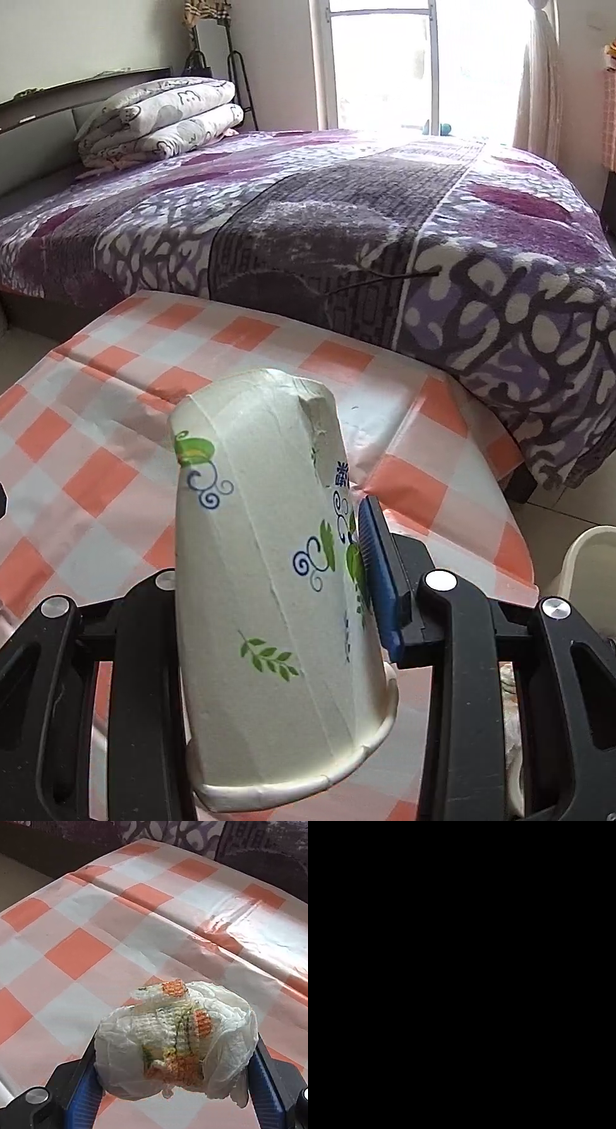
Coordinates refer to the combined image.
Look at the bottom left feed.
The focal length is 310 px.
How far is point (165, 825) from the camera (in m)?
0.51
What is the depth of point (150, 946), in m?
0.33
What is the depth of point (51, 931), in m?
0.34
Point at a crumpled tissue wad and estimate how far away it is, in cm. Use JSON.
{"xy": [176, 1039], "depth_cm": 9.1}
